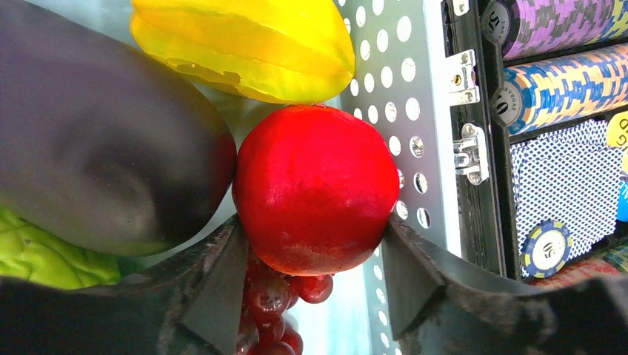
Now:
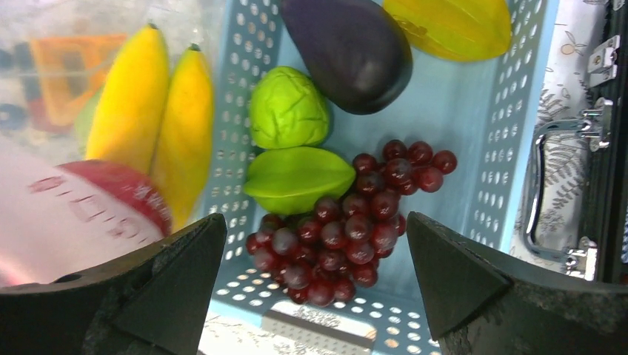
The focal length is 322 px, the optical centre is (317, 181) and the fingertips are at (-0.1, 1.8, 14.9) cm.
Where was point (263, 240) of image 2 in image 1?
out of view
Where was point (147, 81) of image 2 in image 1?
out of view
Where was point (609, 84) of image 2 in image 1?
[472, 106]
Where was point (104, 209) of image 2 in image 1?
out of view
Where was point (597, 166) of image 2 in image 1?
[474, 194]
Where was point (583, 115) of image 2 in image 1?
[458, 149]
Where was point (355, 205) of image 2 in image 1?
out of view
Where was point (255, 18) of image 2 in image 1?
out of view
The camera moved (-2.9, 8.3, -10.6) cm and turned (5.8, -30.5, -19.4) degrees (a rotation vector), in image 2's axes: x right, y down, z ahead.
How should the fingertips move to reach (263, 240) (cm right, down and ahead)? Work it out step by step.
Match in image 1: out of view, so can't triangulate
Depth by eye ≈ 25.6 cm
Right of the camera = (x - centre x) * depth / focal length = (263 - 317) * 25.6 / 322 = -4.3 cm
Down from the camera = (y - centre y) * depth / focal length = (240 - 181) * 25.6 / 322 = 4.7 cm
From the fingertips = (right, down, depth) - fingertips = (-4.3, 4.7, 25.6) - (-0.1, 1.8, 14.9) = (-4.2, 2.9, 10.7) cm
Between the fingers? no
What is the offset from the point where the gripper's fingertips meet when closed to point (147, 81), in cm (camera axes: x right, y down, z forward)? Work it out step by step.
Match in image 1: out of view, so can't triangulate
Depth by eye ≈ 19.7 cm
Right of the camera = (x - centre x) * depth / focal length = (147 - 317) * 19.7 / 322 = -10.4 cm
Down from the camera = (y - centre y) * depth / focal length = (81 - 181) * 19.7 / 322 = -6.1 cm
From the fingertips = (right, down, depth) - fingertips = (-10.4, -6.1, 19.7) - (-0.1, 1.8, 14.9) = (-10.3, -7.9, 4.8) cm
Between the fingers? no
